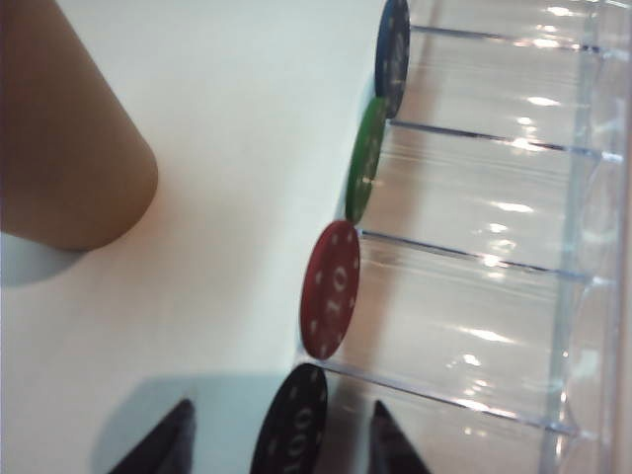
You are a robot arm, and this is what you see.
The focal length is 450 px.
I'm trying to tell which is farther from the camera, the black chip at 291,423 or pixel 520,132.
pixel 520,132

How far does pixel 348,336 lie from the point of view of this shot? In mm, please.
137 millimeters

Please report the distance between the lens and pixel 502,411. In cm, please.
12.6 centimeters

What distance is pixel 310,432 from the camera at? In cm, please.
11.6 centimeters

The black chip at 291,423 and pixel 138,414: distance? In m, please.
0.061 meters

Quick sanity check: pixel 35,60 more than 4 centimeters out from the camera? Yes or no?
yes

